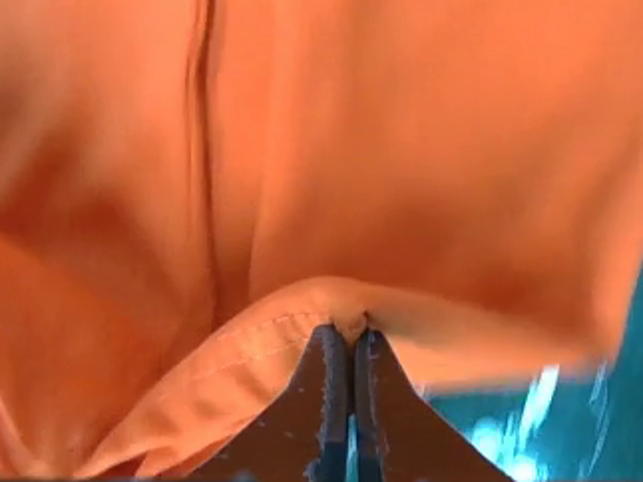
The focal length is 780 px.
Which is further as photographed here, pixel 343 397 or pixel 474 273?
pixel 474 273

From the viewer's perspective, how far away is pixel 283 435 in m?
0.094

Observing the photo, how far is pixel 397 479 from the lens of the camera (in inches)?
3.10

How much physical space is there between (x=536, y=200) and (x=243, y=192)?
0.244 ft

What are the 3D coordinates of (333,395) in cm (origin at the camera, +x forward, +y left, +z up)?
(10.8, -0.2, -2.1)

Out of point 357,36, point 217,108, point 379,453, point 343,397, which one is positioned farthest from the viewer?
point 217,108

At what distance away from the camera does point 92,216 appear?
21.9 centimetres

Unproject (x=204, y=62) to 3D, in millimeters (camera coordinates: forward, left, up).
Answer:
(197, 29, 45)

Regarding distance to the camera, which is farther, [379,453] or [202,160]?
[202,160]

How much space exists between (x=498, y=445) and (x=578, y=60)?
11.3 centimetres

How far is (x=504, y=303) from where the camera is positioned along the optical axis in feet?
0.622

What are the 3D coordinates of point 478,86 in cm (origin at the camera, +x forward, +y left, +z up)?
(17.7, -3.6, 3.5)

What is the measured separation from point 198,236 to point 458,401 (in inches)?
3.41

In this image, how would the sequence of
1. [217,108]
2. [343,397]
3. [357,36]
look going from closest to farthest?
1. [343,397]
2. [357,36]
3. [217,108]

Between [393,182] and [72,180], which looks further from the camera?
[72,180]

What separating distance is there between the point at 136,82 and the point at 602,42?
115 millimetres

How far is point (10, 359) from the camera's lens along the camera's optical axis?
7.64 inches

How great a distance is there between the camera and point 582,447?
215 millimetres

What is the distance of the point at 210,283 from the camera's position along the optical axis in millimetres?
214

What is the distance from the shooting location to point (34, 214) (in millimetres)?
225

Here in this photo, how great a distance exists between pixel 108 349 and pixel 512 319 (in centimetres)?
10.3

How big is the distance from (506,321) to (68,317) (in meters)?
0.109

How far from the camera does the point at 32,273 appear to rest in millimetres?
200
